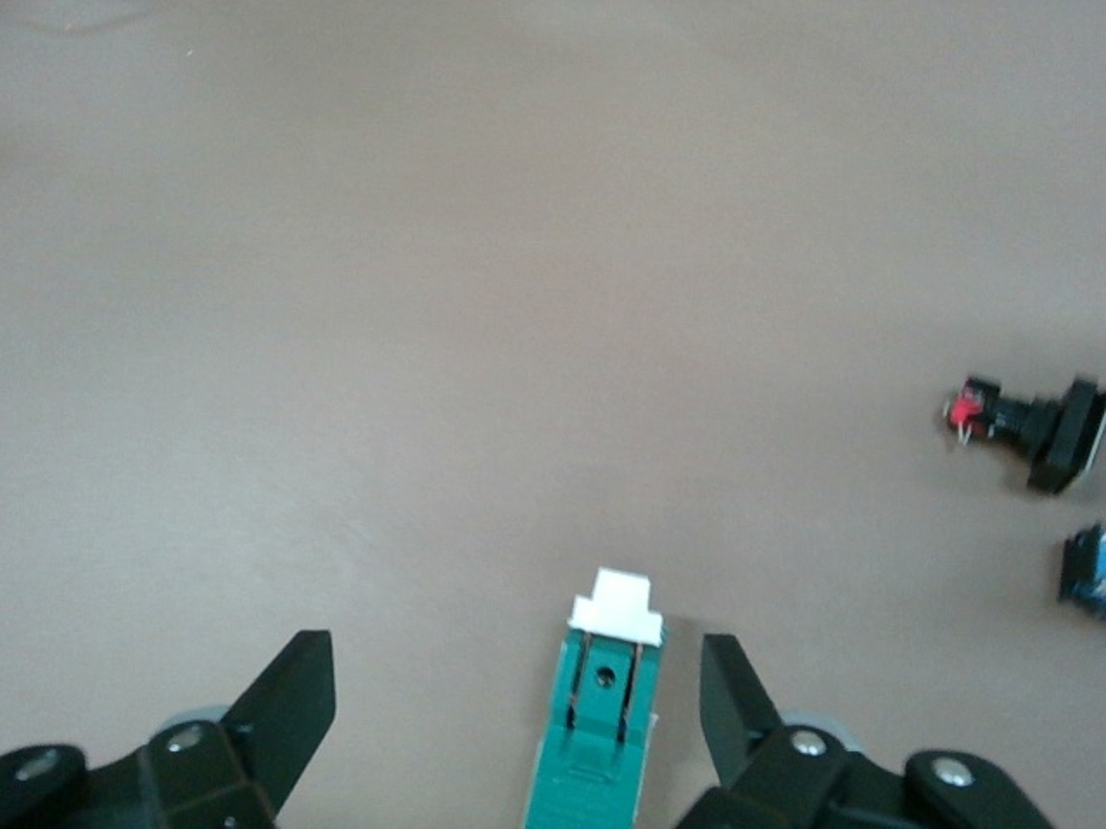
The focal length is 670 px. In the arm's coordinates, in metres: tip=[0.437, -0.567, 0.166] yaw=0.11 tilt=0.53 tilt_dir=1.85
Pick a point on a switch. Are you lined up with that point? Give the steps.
Switch: pixel (605, 727)
Spot straight below the gripper: (565, 696)
Gap right in the picture ≈ 0.016 m
Gap up in the picture ≈ -0.013 m
Picture right, in the arm's axes = (cos(yaw), sin(yaw)) = (cos(0.11), sin(0.11)) = (0.994, 0.110)
Picture up, in the arm's axes = (-sin(yaw), cos(yaw)) = (-0.110, 0.994)
Move = gap right * picture right + gap up * picture up = 0.016 * (0.994, 0.110) + (-0.013) * (-0.110, 0.994) = (0.017, -0.011) m
Target = tip + move = (0.437, -0.567) + (0.017, -0.011) = (0.454, -0.578) m
Distance to move = sqrt(0.017^2 + (-0.011)^2) = 0.02025 m
Lined up (within 0.02 m)? 0.02025 >= 0.02, so no
